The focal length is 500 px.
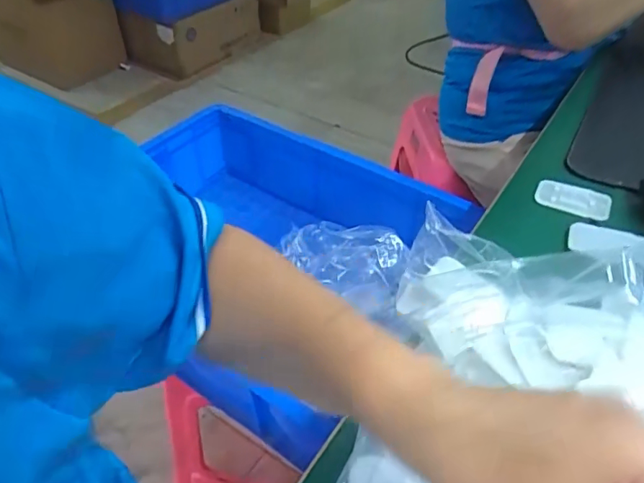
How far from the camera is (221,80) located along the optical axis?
2.114 metres

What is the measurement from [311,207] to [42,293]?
665 millimetres

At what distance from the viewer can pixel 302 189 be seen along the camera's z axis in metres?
0.897

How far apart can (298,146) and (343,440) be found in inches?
22.88

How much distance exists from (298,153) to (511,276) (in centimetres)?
51.0

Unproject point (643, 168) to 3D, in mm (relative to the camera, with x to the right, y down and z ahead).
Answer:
(350, -80, 548)

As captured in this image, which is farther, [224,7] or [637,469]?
[224,7]

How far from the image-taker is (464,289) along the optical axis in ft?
1.339

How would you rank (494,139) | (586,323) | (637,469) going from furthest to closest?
(494,139), (586,323), (637,469)

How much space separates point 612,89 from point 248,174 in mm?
587

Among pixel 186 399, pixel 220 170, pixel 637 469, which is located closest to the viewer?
pixel 637 469

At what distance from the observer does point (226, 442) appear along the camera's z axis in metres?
1.111

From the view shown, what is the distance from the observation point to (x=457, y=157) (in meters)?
0.891

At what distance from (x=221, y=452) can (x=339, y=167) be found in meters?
0.710

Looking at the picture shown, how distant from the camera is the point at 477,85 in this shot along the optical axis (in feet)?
2.621

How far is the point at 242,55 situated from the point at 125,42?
0.571 metres

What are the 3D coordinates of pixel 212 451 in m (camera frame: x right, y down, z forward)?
(-0.245, 0.469, 1.123)

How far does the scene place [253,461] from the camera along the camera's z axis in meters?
1.083

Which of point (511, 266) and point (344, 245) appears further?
point (344, 245)

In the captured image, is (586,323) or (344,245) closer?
(586,323)

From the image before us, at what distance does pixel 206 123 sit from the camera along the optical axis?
34.73 inches

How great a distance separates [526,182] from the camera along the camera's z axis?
0.525 meters

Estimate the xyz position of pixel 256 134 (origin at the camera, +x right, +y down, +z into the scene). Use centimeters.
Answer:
(-11.1, -18.3, 86.0)
